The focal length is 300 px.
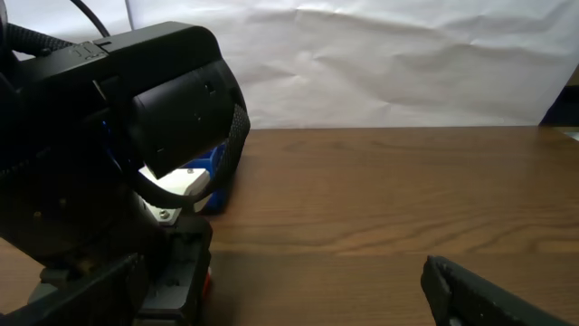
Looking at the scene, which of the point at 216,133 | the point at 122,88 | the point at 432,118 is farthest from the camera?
the point at 432,118

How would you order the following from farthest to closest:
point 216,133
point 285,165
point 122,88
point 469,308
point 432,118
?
point 432,118, point 285,165, point 216,133, point 122,88, point 469,308

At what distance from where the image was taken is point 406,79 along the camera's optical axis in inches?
21.87

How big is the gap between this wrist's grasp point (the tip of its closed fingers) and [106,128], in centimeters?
9.7

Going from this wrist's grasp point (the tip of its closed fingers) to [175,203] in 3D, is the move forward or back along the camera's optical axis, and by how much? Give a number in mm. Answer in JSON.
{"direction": "forward", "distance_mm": 60}

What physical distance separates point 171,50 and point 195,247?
4.87 inches

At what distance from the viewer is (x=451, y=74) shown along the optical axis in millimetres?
551

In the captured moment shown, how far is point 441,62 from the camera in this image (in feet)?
1.772

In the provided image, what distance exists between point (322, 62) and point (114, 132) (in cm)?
46.9

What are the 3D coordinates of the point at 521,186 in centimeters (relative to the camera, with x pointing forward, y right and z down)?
(42.6, 33.9, 3.1)

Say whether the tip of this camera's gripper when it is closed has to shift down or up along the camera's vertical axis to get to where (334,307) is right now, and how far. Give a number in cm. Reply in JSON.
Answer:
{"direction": "down", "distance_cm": 9.8}

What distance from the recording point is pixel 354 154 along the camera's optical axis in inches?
20.25

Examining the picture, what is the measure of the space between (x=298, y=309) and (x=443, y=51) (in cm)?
50.6

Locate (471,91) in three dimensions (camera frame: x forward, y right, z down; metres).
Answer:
(0.566, 0.354, -0.144)

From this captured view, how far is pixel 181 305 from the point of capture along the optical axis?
0.171 meters

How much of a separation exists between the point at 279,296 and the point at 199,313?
2.85 inches

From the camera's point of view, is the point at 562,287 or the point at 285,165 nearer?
the point at 562,287

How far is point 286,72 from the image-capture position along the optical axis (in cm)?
55.3

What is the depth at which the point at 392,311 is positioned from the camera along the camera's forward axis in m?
0.262

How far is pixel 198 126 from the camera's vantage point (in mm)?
146

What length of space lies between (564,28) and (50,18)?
0.892 meters

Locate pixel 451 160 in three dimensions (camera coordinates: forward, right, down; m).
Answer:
(0.492, 0.273, -0.008)

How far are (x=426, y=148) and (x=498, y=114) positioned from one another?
19.7 centimetres

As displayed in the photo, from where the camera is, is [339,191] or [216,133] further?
[339,191]

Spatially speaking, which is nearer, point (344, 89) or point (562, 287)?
point (562, 287)

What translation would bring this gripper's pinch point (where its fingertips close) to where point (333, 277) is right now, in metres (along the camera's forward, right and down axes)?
(0.196, 0.045, 0.081)

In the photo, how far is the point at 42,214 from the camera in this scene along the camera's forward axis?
0.124 meters
